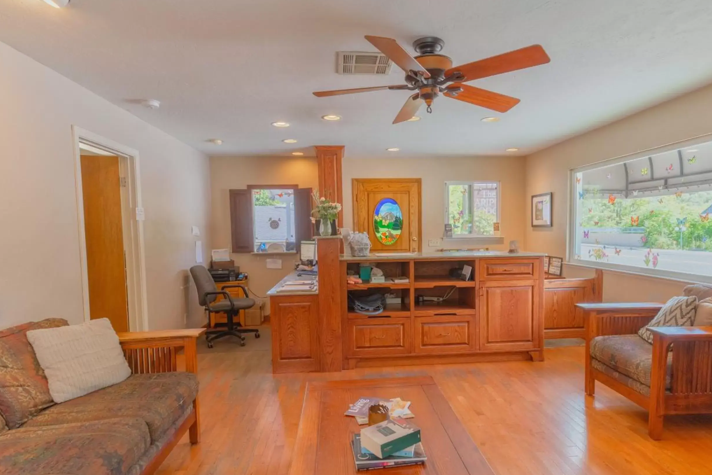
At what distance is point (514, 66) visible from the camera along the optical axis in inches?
80.2

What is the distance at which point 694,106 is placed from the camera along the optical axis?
3.13 m

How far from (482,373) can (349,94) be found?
2.71 m

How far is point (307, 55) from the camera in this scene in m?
2.54

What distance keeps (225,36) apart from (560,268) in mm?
4521

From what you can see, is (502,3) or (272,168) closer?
(502,3)

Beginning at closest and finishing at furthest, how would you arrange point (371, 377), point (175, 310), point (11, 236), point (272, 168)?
point (11, 236)
point (371, 377)
point (175, 310)
point (272, 168)

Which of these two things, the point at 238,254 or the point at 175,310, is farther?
the point at 238,254

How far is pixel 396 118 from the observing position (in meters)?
2.93

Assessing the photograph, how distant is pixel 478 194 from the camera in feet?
20.7

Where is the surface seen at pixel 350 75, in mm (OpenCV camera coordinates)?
(-31, -1127, 2794)

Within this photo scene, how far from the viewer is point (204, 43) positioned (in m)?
2.41

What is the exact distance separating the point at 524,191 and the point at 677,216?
114 inches

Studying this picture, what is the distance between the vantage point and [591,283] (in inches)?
167

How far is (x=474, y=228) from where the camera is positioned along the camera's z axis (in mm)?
6290

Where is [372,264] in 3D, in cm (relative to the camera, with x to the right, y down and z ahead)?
(18, 28, 391)

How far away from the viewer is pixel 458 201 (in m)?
6.29

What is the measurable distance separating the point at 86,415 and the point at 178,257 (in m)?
3.03

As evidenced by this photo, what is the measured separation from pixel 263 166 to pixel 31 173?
11.7ft

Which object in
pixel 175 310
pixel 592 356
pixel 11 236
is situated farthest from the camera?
pixel 175 310

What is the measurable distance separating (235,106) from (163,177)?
143 cm

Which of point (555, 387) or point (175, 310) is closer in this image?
point (555, 387)

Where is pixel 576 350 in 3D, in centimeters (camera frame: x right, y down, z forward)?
(243, 124, 409)
